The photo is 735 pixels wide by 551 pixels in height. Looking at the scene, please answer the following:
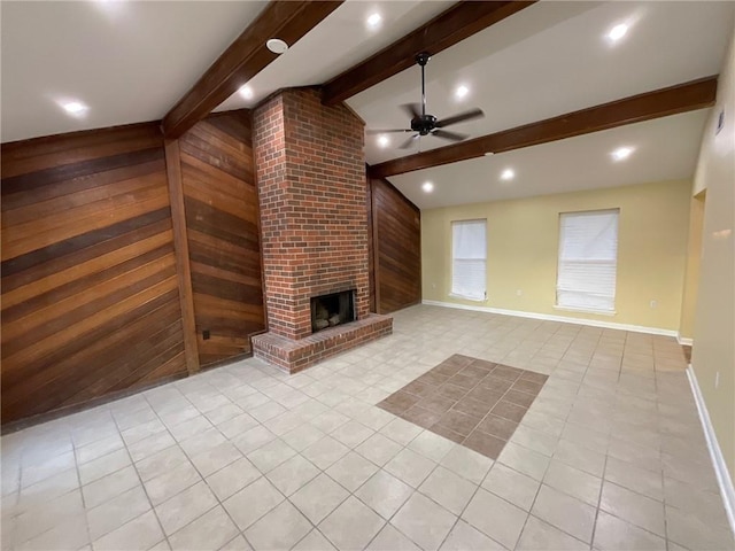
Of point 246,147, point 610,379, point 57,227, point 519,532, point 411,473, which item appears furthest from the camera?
point 246,147

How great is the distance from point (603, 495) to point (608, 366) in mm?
2224

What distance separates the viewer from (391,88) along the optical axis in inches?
140

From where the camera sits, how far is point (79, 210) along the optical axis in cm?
263

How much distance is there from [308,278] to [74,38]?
265 centimetres

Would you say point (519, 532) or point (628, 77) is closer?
point (519, 532)

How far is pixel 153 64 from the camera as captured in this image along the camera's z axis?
83.6 inches

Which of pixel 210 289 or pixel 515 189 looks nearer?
pixel 210 289

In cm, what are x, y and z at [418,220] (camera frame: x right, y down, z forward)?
(121, -130, 708)

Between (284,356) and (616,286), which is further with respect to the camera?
(616,286)

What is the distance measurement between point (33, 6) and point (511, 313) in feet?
21.7

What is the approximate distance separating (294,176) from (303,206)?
1.17 feet

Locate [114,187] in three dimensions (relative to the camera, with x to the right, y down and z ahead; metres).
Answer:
(-2.38, -0.83, 2.80)

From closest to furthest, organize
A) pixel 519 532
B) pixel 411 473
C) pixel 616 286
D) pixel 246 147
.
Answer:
pixel 519 532 < pixel 411 473 < pixel 246 147 < pixel 616 286

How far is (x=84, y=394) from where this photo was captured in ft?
9.00

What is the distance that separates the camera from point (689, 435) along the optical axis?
7.22 ft

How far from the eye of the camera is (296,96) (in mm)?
3496

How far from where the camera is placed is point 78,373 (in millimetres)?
2697

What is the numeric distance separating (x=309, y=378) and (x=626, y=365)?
11.9ft

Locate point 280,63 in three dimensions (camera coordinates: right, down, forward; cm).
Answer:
(-80, -196, 276)

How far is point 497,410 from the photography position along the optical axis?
2.59 meters

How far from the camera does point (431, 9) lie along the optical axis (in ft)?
7.74

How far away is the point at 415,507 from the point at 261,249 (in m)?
3.26
